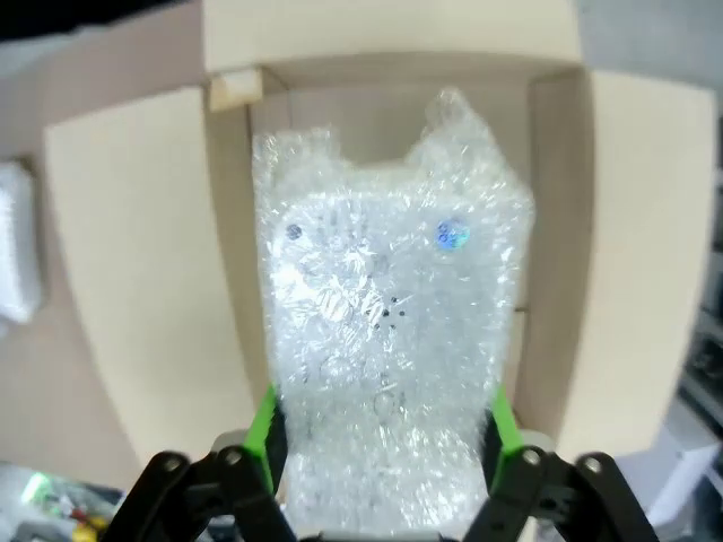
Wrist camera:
Operator: hey which is further back, the spot at (385, 50) or the open cardboard box at (148, 281)
Answer in a sentence.
Robot: In terms of distance to the camera, between the spot at (385, 50) and the open cardboard box at (148, 281) the larger belongs to the open cardboard box at (148, 281).
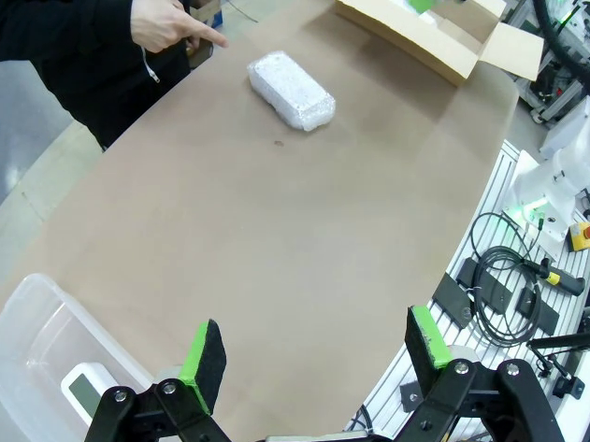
Operator: hey which is further back, the unwrapped clock at (92, 392) or the emergency stop at (582, 236)
Answer in a sentence.
Robot: In terms of distance to the camera, between the unwrapped clock at (92, 392) and the emergency stop at (582, 236) the larger belongs to the emergency stop.
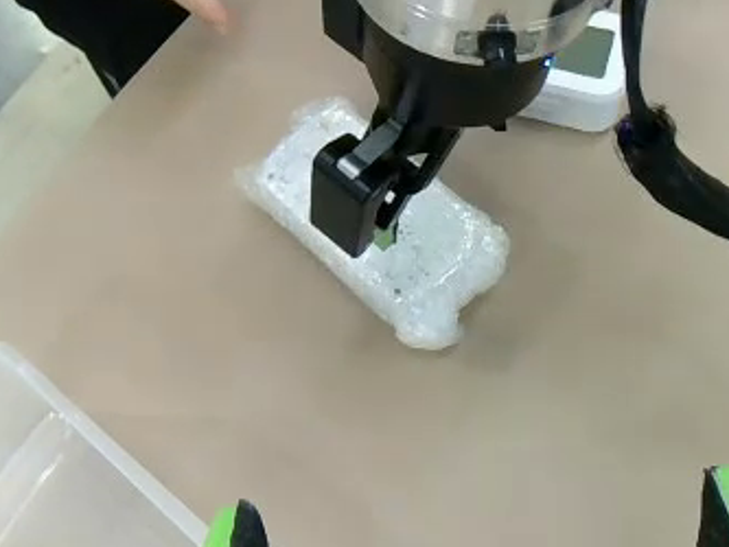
Operator: hey which is further back, the spot at (410, 320) or the spot at (77, 394)
Answer in a sentence.
Robot: In terms of distance to the camera, between the spot at (410, 320) and the spot at (77, 394) the larger belongs to the spot at (77, 394).
